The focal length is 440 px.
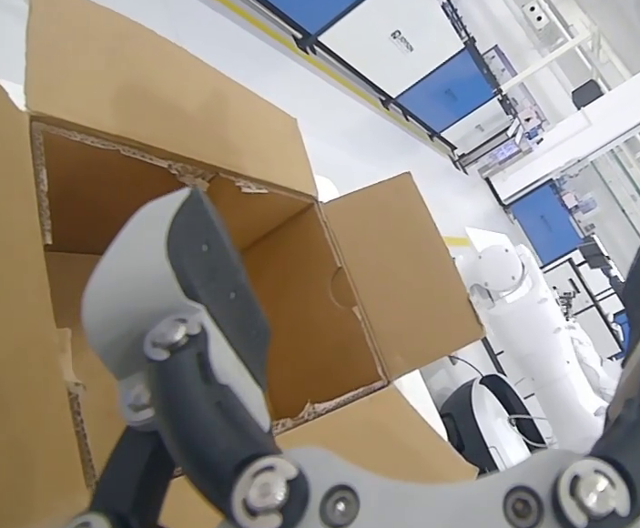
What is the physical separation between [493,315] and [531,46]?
6418mm

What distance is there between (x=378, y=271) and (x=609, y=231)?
681.1 centimetres

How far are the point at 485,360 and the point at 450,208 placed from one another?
73.27 inches

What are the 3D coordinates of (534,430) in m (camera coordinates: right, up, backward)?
(1.007, -0.809, -2.006)

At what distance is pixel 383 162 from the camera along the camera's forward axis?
11.288 feet

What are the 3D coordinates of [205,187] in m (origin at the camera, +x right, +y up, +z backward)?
(-0.104, 0.071, -0.427)

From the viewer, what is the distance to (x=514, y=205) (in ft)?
19.893

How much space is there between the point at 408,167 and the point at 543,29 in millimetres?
3729

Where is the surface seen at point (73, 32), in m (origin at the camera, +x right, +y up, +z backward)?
(-0.183, 0.171, -0.343)

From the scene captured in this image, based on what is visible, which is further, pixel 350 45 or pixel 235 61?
pixel 350 45

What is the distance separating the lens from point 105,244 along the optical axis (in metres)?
0.470

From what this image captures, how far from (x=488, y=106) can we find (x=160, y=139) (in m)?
5.303

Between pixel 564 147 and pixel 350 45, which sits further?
pixel 564 147

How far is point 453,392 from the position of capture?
6.989 ft

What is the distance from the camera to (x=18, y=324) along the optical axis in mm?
233

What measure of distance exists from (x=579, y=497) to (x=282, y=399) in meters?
0.516

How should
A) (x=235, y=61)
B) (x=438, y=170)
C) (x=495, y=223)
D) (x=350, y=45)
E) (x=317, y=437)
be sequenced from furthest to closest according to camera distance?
(x=495, y=223)
(x=438, y=170)
(x=350, y=45)
(x=235, y=61)
(x=317, y=437)

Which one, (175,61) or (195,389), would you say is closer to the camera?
(195,389)

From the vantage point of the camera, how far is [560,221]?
5.676 m

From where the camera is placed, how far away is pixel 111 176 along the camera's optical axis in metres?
0.382

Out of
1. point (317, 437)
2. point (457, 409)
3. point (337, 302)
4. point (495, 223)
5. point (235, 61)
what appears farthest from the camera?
point (495, 223)

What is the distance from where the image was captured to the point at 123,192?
407 millimetres

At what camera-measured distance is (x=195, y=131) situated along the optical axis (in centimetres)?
41.1
